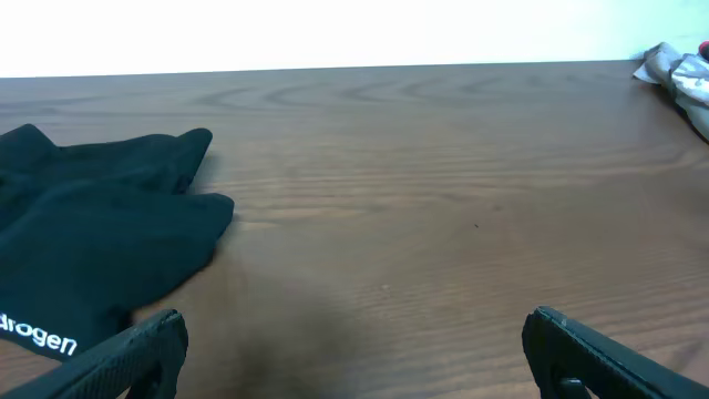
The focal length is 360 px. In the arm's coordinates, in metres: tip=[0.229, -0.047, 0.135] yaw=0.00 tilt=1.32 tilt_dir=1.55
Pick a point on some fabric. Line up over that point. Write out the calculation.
Fabric: pixel (109, 238)
Where the gripper would land: below the picture
Error right in the picture ≈ -0.150 m
Error up in the picture ≈ 0.105 m
Picture right, in the arm's axes = (cos(yaw), sin(yaw)) = (cos(0.00), sin(0.00)) = (1.000, 0.000)
Picture up, in the arm's axes = (-sin(yaw), cos(yaw)) = (0.000, 1.000)
Move = error right × picture right + error up × picture up = -0.150 × (1.000, 0.000) + 0.105 × (0.000, 1.000) = (-0.150, 0.105) m
Goal = tip + move = (0.229, -0.047) + (-0.150, 0.105) = (0.079, 0.058) m
Distance to move = √((-0.150)² + 0.105²) = 0.183 m
Lined up before the move (within 0.02 m)? 0.183 ≥ 0.02, so no
